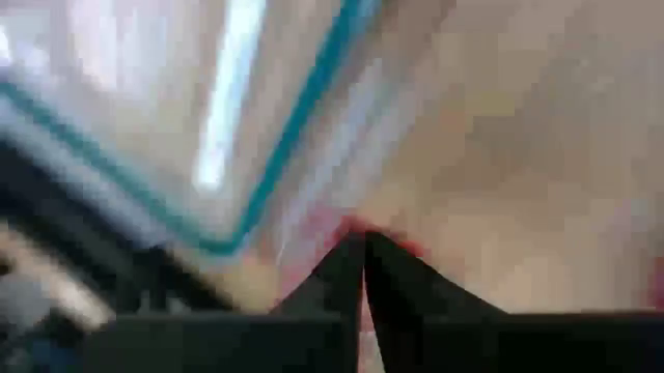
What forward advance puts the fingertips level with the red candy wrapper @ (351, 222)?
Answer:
3.4 cm
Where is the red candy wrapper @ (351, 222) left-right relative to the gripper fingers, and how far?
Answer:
0.3 cm to the left
